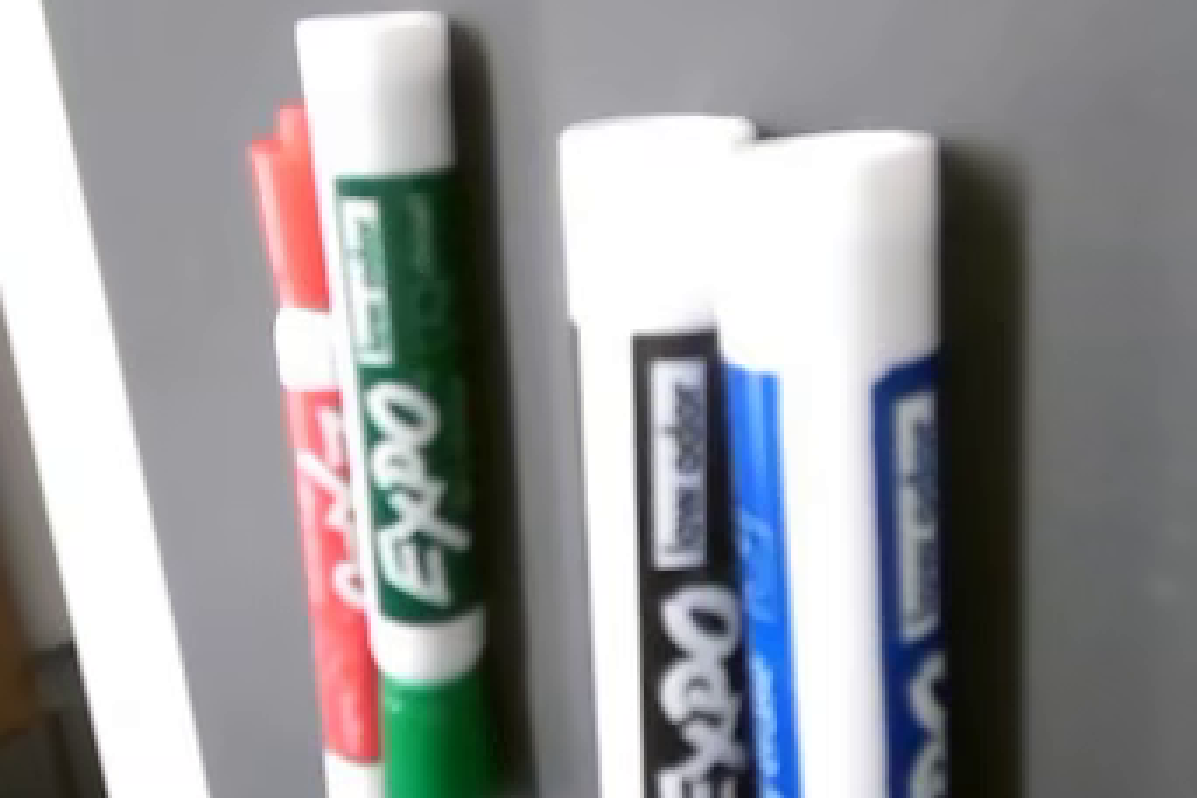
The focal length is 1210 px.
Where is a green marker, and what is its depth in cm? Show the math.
Location: (372, 71)
Edges: (349, 425), (468, 413)
Size in pixels = √((468 - 349)² + (425 - 413)²) = 120 px
Real size ≈ 1.6 cm
Depth = focal length × real size / size in pixels = 1210 × 1.6 / 120 = 16.1 cm
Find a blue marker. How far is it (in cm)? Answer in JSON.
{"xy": [834, 211], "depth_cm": 9.3}
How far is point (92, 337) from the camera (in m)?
0.329
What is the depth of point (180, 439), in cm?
28.8
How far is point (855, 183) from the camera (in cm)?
9.2
